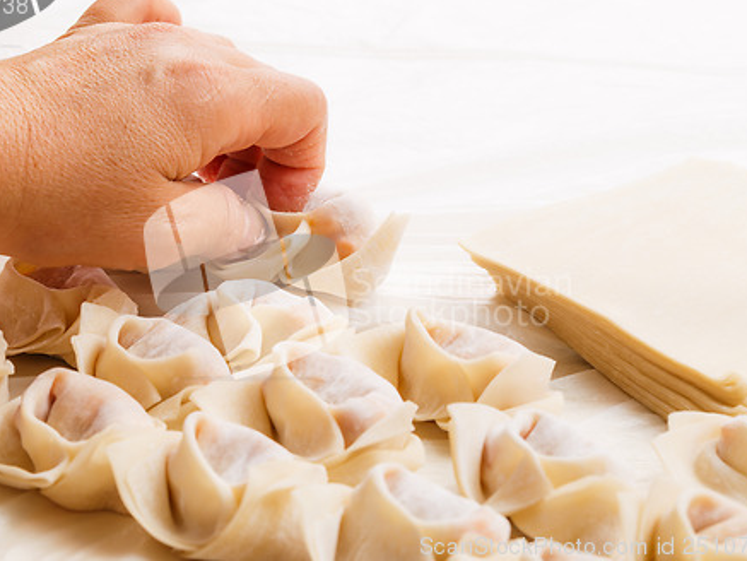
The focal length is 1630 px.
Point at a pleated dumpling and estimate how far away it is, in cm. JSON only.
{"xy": [228, 493], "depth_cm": 41.0}
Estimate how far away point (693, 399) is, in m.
0.462
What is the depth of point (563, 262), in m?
0.514
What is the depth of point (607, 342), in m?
0.486
